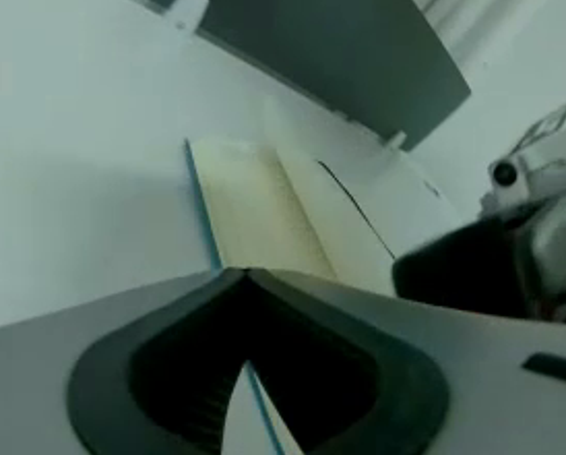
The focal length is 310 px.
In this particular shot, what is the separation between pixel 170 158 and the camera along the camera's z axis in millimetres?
229

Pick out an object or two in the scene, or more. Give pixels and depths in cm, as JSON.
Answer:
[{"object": "notebook", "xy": [263, 209], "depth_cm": 28.1}]

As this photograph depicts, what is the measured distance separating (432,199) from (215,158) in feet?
2.287

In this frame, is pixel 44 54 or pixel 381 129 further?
pixel 381 129

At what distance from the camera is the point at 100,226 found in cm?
16.2

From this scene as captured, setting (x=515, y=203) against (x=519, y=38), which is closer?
(x=515, y=203)

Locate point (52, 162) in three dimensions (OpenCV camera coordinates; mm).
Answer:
(-135, -30, 153)

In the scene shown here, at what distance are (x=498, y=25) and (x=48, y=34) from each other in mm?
990

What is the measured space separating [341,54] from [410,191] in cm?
34.9

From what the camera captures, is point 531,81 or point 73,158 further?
point 531,81

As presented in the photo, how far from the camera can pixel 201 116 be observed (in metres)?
0.287

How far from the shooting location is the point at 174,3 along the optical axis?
0.305 meters

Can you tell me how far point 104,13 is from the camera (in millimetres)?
246

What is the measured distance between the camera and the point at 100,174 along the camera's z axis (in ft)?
0.574

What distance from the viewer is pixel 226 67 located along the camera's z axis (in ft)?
1.263

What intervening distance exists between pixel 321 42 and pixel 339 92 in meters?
0.134

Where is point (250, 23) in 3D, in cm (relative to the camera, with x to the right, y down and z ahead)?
(-4.1, -28.4, 37.3)

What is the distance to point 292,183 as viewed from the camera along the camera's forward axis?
344 millimetres
